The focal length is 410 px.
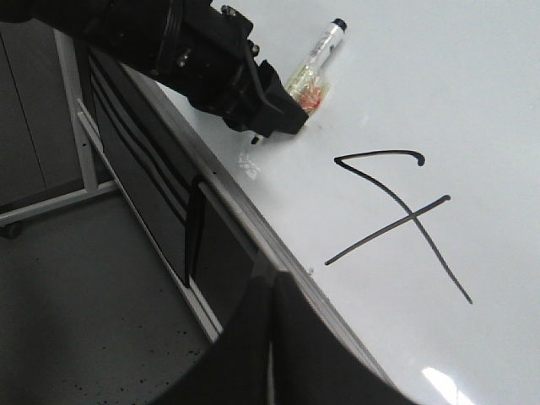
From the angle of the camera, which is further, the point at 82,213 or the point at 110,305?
the point at 82,213

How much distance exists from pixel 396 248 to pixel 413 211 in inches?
1.21

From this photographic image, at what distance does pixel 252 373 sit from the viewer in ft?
0.225

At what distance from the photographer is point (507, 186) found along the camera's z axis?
0.952ft

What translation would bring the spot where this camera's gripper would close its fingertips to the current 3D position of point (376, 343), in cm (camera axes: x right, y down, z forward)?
(7.4, 7.6, 18.2)

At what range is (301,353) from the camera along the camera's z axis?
74 mm

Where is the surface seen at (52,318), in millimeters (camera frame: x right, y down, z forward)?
(-618, 349, 1166)

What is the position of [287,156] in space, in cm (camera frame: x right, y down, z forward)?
(1.2, -3.3, 36.9)

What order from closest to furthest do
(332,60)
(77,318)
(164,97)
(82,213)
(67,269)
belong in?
(332,60), (164,97), (77,318), (67,269), (82,213)

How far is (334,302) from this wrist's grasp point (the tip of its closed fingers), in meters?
0.214

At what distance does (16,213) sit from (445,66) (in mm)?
1287

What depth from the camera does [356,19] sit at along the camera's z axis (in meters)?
0.374

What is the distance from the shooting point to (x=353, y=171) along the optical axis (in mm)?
340

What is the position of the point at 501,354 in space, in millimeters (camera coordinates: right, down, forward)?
(146, 103, 267)

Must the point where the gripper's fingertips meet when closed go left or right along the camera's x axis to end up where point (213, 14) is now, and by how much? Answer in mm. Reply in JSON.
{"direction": "left", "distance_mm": 40}

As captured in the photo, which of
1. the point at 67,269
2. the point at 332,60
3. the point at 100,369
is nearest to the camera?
the point at 332,60

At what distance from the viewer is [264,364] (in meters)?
0.072

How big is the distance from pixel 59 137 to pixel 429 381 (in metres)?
1.100

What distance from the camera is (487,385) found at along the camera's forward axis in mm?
266

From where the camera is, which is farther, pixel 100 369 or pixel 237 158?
pixel 100 369

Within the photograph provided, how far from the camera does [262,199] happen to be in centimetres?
36.8

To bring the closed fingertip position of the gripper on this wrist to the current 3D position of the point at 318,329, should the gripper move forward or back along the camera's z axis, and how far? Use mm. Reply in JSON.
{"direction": "back", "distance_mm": 34}

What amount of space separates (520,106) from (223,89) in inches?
8.38

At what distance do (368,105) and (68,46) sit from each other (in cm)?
76.5

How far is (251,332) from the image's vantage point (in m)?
0.082

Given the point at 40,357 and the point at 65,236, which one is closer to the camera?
the point at 40,357

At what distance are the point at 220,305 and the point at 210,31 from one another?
1.588 feet
